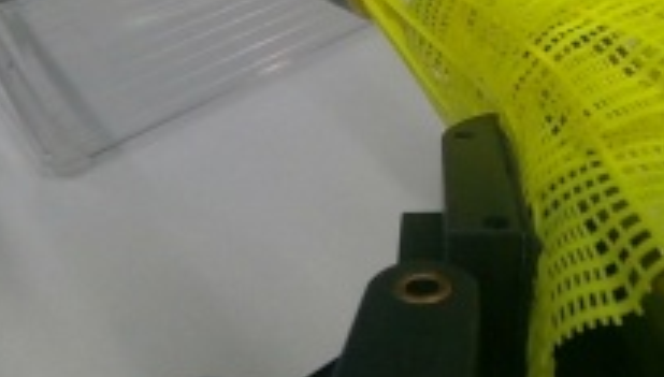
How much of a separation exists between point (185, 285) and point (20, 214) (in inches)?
2.67

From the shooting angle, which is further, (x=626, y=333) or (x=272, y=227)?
(x=272, y=227)

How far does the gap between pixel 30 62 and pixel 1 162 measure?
58 millimetres

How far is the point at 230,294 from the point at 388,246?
56 millimetres

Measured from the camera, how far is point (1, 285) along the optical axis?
0.821ft

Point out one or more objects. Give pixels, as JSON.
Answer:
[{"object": "shuttlecock", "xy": [610, 46]}]

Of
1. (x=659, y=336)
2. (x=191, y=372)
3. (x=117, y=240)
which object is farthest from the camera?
(x=117, y=240)

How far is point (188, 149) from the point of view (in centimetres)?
28.6

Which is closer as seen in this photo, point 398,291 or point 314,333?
point 398,291

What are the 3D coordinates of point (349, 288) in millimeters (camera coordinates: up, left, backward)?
(-33, -7, -243)

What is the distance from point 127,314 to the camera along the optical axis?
241 mm

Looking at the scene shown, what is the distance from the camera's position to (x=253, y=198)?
0.884ft

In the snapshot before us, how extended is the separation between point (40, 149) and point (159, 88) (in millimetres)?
47

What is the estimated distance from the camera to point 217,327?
9.31 inches

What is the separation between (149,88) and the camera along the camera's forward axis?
28.1cm

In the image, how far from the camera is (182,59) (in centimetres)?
27.9

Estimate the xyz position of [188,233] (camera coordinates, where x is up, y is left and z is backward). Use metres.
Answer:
(-0.015, 0.049, -0.261)

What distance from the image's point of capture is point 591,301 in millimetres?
72
